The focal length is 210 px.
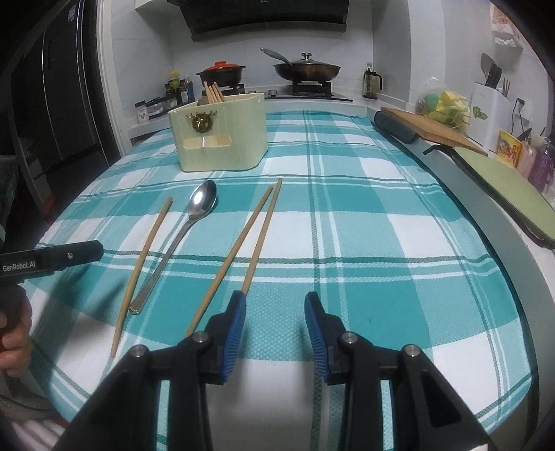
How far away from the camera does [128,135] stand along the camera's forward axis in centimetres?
73.1

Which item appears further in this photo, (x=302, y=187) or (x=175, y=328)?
(x=302, y=187)

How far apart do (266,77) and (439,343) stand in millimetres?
1417

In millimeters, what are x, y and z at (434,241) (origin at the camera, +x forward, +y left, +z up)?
(206, -196, -1)

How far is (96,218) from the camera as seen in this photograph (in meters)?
0.293

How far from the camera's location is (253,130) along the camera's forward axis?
0.324m

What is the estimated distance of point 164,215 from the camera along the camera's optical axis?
0.894 feet

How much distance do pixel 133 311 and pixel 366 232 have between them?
25.8cm

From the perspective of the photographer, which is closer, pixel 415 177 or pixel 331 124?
pixel 415 177

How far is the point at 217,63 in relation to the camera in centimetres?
76.1

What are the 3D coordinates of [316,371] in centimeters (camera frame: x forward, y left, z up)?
(12.7, -3.0, -9.2)

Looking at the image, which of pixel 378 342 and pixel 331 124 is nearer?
pixel 378 342

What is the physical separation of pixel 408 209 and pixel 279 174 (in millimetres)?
207

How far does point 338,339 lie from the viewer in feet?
0.243

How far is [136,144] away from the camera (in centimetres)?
77.9

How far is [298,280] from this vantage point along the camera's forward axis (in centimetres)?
18.7

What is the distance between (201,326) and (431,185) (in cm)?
41.1

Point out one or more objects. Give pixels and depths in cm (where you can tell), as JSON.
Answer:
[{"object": "green mat", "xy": [510, 187]}, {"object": "red pot", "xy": [222, 71], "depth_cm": 74.9}, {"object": "spoon", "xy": [202, 199], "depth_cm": 26.6}, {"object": "pan", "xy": [307, 69], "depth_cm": 69.2}, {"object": "cutting board", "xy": [434, 128], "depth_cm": 35.5}]
